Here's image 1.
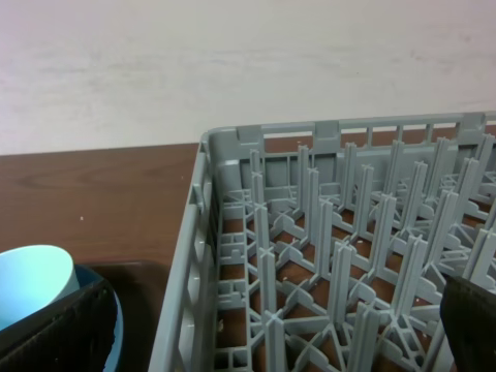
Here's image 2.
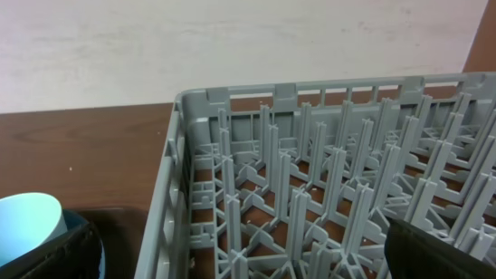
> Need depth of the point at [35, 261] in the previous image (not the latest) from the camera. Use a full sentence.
Along the camera's viewing axis, the point at [35, 261] in the previous image (not the latest) is 24.7 cm out.
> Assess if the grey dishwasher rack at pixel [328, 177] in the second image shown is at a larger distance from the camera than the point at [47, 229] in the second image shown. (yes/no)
yes
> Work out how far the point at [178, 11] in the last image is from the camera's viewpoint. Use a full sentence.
From the lens, the point at [178, 11] in the last image is about 51.6 cm away.
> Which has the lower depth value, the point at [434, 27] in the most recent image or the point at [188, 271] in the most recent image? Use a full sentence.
Comparing how far the point at [434, 27] in the most recent image and the point at [188, 271] in the most recent image are from the camera, the nearer is the point at [188, 271] in the most recent image.
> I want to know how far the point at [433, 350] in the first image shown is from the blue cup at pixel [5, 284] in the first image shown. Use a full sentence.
The point at [433, 350] in the first image shown and the blue cup at pixel [5, 284] in the first image shown sit about 30.1 cm from each other.
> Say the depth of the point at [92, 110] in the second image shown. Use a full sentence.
By my estimate, the point at [92, 110] in the second image shown is 58.0 cm from the camera.
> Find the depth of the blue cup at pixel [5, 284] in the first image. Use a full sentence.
The blue cup at pixel [5, 284] in the first image is at a depth of 24.2 cm.
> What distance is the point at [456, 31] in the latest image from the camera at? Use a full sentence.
The distance from the camera to the point at [456, 31] in the latest image comes out to 58.2 cm.
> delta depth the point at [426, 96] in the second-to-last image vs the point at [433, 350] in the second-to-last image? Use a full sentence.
Subtracting the depth of the point at [433, 350] in the second-to-last image from that of the point at [426, 96] in the second-to-last image gives 34.0 cm.
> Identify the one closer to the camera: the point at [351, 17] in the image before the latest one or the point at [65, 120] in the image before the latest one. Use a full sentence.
Measured from the camera, the closer of the point at [351, 17] in the image before the latest one and the point at [65, 120] in the image before the latest one is the point at [351, 17] in the image before the latest one.
